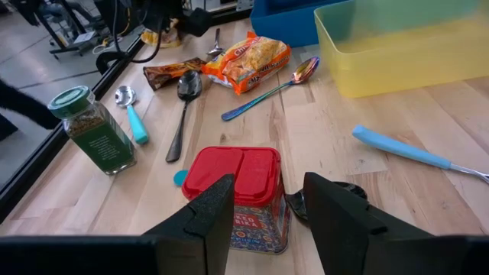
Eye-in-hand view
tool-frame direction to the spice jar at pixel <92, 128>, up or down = down
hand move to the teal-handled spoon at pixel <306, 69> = right: 7.9 cm, up: 2.9 cm, forward: 29.0 cm
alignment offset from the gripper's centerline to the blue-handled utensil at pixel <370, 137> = right: 11.5 cm, down: 2.8 cm
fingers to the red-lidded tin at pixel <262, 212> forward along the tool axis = 3.6 cm
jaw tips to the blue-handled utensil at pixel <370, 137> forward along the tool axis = 13.9 cm
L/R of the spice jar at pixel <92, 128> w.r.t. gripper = left
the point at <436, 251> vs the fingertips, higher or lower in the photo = lower
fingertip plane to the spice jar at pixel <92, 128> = 16.8 cm
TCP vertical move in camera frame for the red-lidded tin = down
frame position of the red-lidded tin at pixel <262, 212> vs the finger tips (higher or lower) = lower
